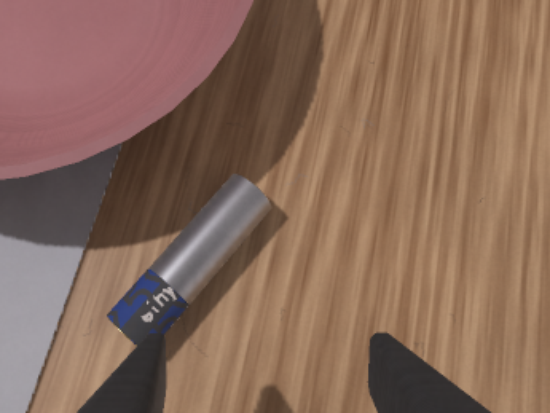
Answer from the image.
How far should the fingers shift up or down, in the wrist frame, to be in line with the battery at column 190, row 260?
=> Up by 0.6 cm.
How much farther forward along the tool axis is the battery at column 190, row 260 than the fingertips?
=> 3.6 cm.
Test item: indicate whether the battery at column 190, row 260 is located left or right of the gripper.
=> Left.
